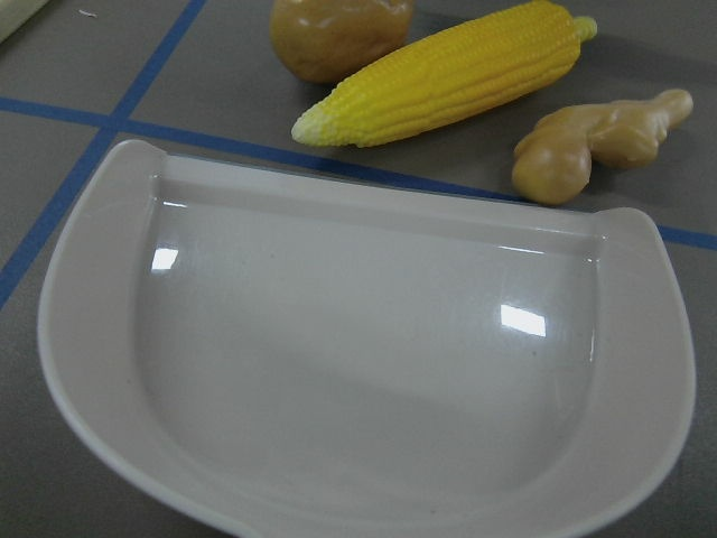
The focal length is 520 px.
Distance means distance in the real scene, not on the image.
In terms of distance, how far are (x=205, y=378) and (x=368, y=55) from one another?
0.641 ft

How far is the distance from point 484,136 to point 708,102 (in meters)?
0.164

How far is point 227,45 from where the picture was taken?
331 millimetres

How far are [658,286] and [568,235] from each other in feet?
0.168

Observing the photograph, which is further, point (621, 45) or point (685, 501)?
point (621, 45)

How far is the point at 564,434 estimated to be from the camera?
0.205 metres

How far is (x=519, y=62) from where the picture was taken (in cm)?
28.3

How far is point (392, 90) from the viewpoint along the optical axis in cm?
25.9

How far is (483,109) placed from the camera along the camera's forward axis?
29.2 cm

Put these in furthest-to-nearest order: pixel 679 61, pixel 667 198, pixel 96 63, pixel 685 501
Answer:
pixel 679 61 > pixel 96 63 > pixel 667 198 > pixel 685 501

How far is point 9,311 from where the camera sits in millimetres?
216

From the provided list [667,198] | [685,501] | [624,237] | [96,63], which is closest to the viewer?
[685,501]

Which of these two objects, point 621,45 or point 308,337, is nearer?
point 308,337

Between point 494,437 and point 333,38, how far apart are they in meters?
0.213

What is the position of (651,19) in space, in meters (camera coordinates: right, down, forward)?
(0.222, -0.191, 0.393)

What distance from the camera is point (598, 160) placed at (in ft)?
0.918

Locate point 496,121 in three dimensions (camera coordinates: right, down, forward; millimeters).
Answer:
(82, -90, 310)

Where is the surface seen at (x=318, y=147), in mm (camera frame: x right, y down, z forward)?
(-22, -68, 286)

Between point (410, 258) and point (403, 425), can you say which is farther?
point (410, 258)

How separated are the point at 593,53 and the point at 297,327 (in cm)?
29.2

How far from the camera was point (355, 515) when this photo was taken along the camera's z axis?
0.181 meters

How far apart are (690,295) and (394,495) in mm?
174

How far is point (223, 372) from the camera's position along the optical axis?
20.8 centimetres
